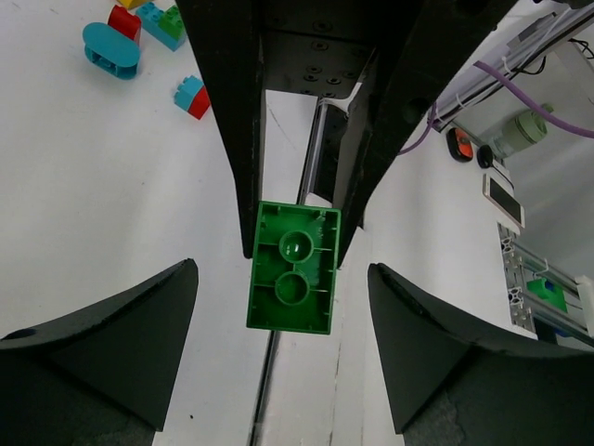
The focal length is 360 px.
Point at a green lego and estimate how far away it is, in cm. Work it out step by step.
Pixel: (295, 245)
Edge pixels: (288, 330), (300, 205)
Span in pixels = √((300 − 288)² + (330 − 205)²) = 126 px
Real span ≈ 4.7 cm
Distance from the camera = focal length × real span / span in pixels = 360 × 4.7 / 126 = 13.4 cm
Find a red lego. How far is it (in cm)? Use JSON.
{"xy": [128, 23], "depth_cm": 41.9}
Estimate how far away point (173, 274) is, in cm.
12.4
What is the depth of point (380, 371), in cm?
50.8
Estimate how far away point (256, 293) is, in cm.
13.8
